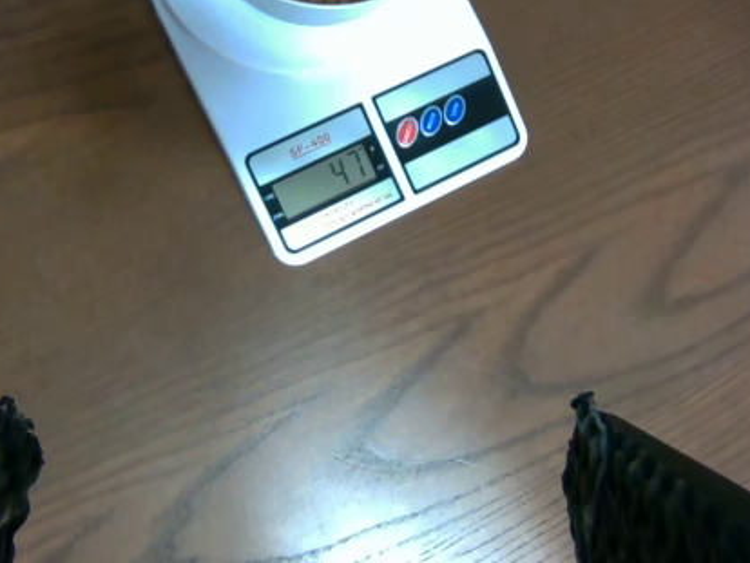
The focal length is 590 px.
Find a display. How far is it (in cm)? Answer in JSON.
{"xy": [336, 174], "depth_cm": 30.3}
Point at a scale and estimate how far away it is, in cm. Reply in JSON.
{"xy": [361, 107], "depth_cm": 30.4}
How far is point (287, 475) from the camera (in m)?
0.308
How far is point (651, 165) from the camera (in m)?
0.344
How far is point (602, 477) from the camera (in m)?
0.091
